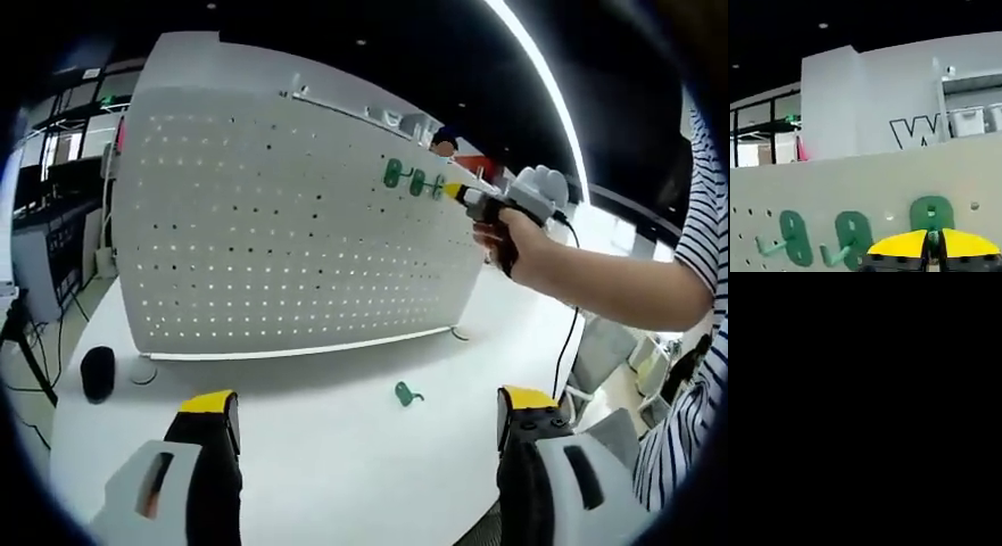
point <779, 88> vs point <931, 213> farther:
point <779, 88>
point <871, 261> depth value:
7.7 centimetres
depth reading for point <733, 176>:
19.5 centimetres
